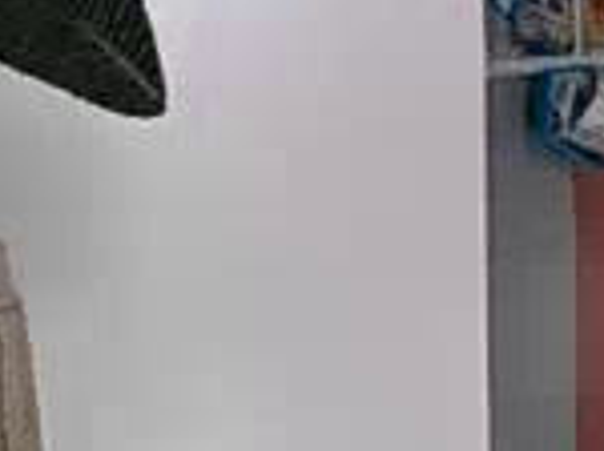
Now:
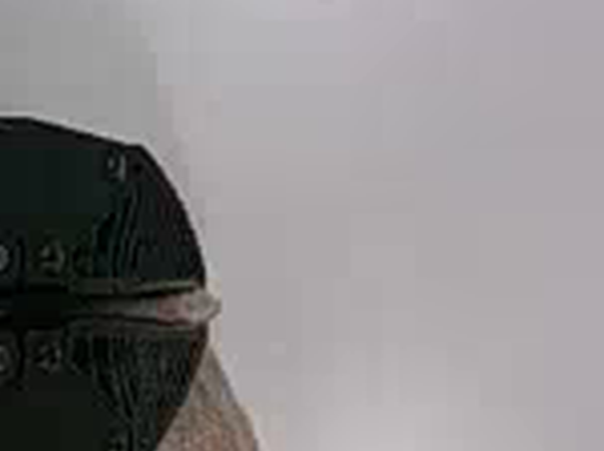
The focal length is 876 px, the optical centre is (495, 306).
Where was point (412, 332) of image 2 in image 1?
[136, 400]
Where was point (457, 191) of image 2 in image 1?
[193, 255]
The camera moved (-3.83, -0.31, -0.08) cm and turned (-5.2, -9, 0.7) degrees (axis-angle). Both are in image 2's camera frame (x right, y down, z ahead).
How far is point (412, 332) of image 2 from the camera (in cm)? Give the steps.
In image 1: (136, 400)
Lens distortion: small
Corrected for the turn = (136, 400) rotated by (5.2, 9, -0.7) degrees = (290, 321)
Parallax in x = 290 - 412 = -122 px
Pixels from centre = 290 - 495 = -205 px
Depth = (focal length · move right - pixels from centre · move ahead) / parallax = (876 · (-3.83) - (-205) · (-0.08)) / (-122) = (-3355.08 - 16.4) / (-122) = -3371.48 / (-122) = 27.6 cm
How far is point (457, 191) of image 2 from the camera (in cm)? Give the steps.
In image 1: (193, 255)
Lens distortion: small
Corrected for the turn = (193, 255) rotated by (5.2, 9, -0.7) degrees = (337, 181)
Parallax in x = 337 - 457 = -120 px
Pixels from centre = 337 - 495 = -158 px
Depth = (focal length · move right - pixels from centre · move ahead) / parallax = (876 · (-3.83) - (-158) · (-0.08)) / (-120) = (-3355.08 - 12.64) / (-120) = -3367.72 / (-120) = 28.1 cm
